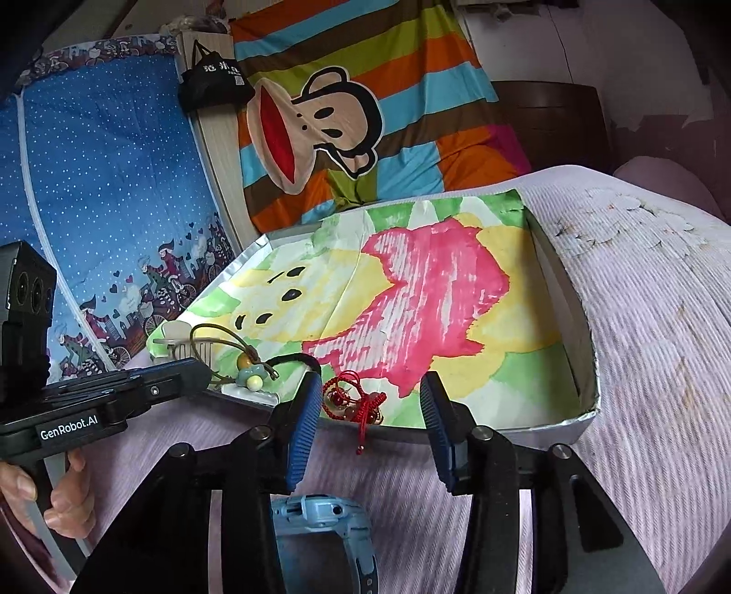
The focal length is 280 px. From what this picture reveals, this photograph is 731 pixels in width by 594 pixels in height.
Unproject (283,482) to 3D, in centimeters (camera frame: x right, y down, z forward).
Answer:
(-2.3, 4.9, 6.5)

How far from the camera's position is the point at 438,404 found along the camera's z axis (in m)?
0.089

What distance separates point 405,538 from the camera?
0.092 m

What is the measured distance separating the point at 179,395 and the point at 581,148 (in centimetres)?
172.0

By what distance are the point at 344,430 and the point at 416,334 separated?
0.088 meters

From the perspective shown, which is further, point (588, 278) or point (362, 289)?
point (362, 289)

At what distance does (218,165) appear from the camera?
107.4cm

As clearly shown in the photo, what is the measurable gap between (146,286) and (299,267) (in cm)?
75.9

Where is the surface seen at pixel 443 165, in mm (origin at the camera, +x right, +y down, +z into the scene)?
(312, -582, 1009)

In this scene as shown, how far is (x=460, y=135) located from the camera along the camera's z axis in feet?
3.334

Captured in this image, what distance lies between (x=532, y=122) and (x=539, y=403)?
4.964ft

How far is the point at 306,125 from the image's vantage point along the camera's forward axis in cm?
112.7

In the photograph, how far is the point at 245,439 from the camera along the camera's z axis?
7.3cm

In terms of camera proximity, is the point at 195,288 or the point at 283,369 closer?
the point at 283,369

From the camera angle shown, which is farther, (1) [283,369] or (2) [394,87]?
(2) [394,87]

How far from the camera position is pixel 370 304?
246mm

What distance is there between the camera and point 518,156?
99.3 centimetres
